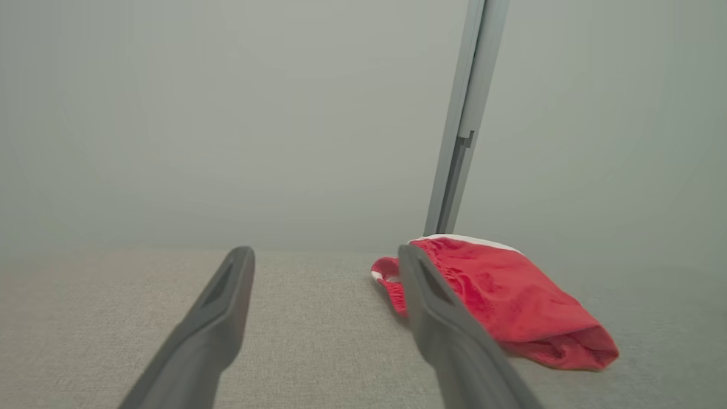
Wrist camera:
The surface at [189, 79] is further than the surface at [297, 309] by how much? Round it. Answer: around 28 centimetres
The surface at [140, 316] further away than the surface at [356, 32]? True or false? Answer: false
Please determine how far apart the surface at [385, 396] and the surface at [356, 32] are. Round it. Answer: around 58 centimetres
Does the gap between the lens and the surface at [265, 107] exceed 100 centimetres? True or false? Answer: false
Does the surface at [385, 396] appear closer to the camera than the surface at [464, 32] in this picture? True or false? Answer: true
How far is the surface at [297, 309] located from the surface at [189, 79]? Round it. Answer: around 48 centimetres
The surface at [140, 316] and the surface at [464, 32]: distance? Round it. Answer: around 67 centimetres
